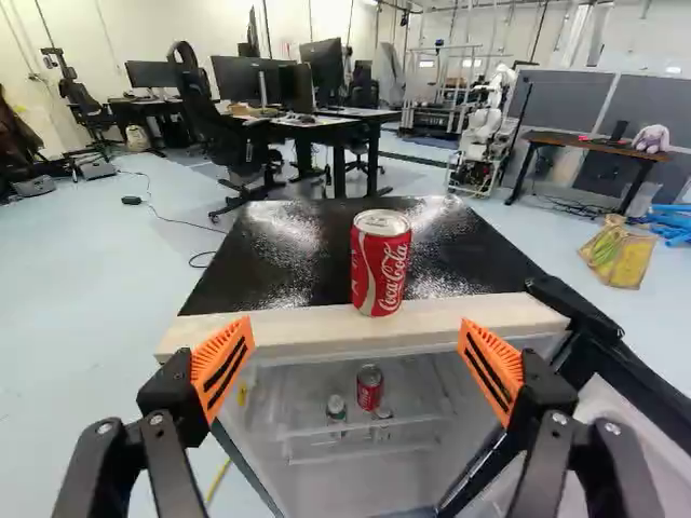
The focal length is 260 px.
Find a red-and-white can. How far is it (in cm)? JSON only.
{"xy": [380, 232], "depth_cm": 23.3}
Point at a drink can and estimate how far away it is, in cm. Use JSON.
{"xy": [370, 377], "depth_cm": 55.4}
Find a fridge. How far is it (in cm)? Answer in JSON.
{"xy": [315, 464], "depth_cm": 65.7}
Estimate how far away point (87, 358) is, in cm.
109.7
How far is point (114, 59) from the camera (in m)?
3.997
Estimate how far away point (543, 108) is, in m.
2.592
